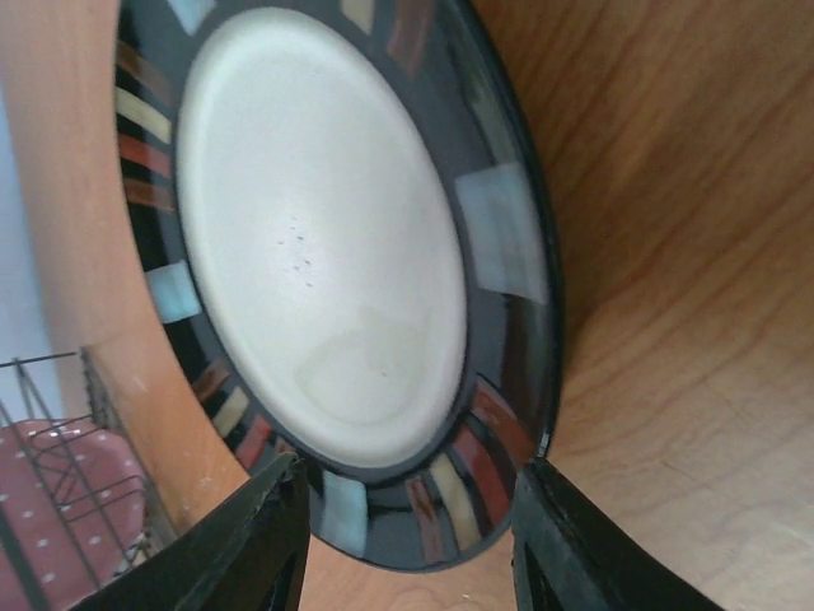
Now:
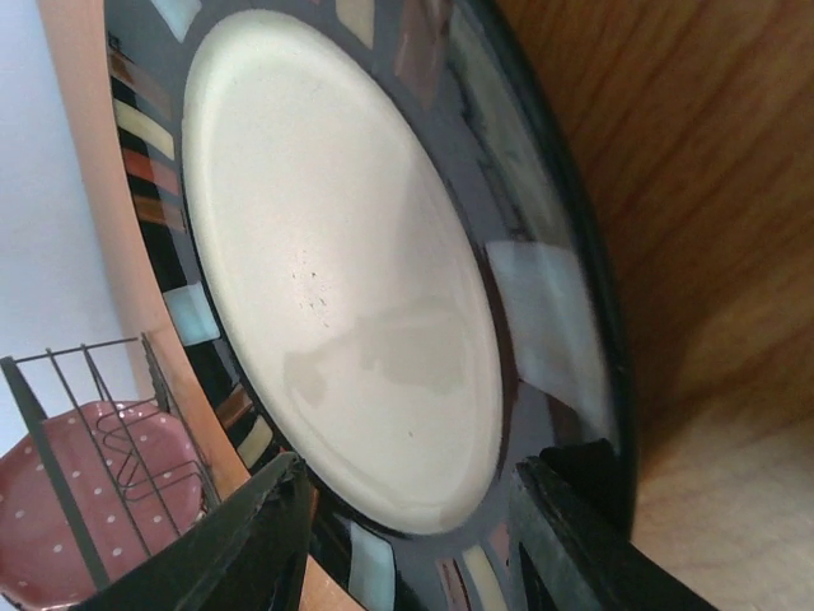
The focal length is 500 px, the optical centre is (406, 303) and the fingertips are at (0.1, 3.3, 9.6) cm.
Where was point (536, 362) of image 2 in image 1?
[495, 269]
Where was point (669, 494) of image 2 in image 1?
[597, 382]
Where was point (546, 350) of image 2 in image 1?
[503, 256]
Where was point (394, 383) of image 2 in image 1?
[377, 337]
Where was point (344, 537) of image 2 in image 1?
[319, 487]
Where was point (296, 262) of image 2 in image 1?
[284, 230]
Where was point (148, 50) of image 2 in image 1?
[156, 43]
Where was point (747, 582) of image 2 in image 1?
[655, 436]
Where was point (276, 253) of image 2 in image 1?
[264, 224]
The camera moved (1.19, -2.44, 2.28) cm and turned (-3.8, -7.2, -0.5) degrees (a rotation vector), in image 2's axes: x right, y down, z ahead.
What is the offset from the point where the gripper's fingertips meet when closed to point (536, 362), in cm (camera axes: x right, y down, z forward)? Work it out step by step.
In image 1: (495, 269)
Lens distortion: small
Without the rotation = (495, 269) rotated by (3.8, 7.2, 0.5) degrees = (563, 235)
Parallax in y = 235 - 362 = -127 px
Pixels from centre = 235 - 303 = -68 px
Depth = (focal length * move down - pixels from centre * move ahead) / parallax = (500 * (-2.44) - (-68) * 2.28) / (-127) = (-1220 - (-155.04)) / (-127) = -1064.96 / (-127) = 8.4 cm
Right of the camera = (x - centre x) * depth / focal length = (536 - 406) * 8.4 / 500 = 2.2 cm
Down from the camera = (y - centre y) * depth / focal length = (362 - 303) * 8.4 / 500 = 1.0 cm
From the fingertips = (right, down, depth) - fingertips = (2.2, 1.0, 8.4) - (0.1, 3.3, 9.6) = (2.1, -2.3, -1.2) cm
Between the fingers? no
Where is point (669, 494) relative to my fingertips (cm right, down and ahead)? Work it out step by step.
In image 1: (597, 382)
Lens distortion: small
Without the rotation = (597, 382) rotated by (3.8, 7.2, 0.5) degrees = (670, 354)
Parallax in y = 354 - 494 = -140 px
Pixels from centre = 354 - 303 = 51 px
Depth = (focal length * move down - pixels from centre * move ahead) / parallax = (500 * (-2.44) - 51 * 2.28) / (-140) = (-1220 - 116.28) / (-140) = -1336.28 / (-140) = 9.5 cm
Right of the camera = (x - centre x) * depth / focal length = (669 - 406) * 9.5 / 500 = 5.0 cm
Down from the camera = (y - centre y) * depth / focal length = (494 - 303) * 9.5 / 500 = 3.6 cm
From the fingertips = (right, down, depth) - fingertips = (5.0, 3.6, 9.5) - (0.1, 3.3, 9.6) = (4.9, 0.3, -0.1) cm
Between the fingers? maybe
